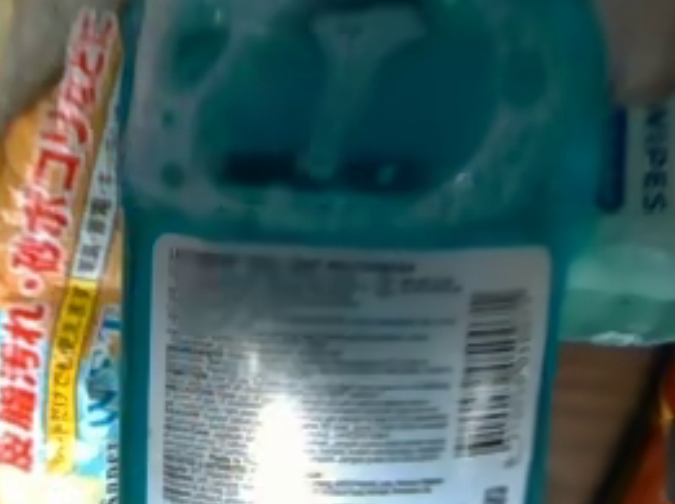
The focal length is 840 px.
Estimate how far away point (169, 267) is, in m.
0.111
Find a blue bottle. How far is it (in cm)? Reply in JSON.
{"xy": [368, 91], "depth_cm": 10.7}
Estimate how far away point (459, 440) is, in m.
0.116
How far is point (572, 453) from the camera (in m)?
0.157
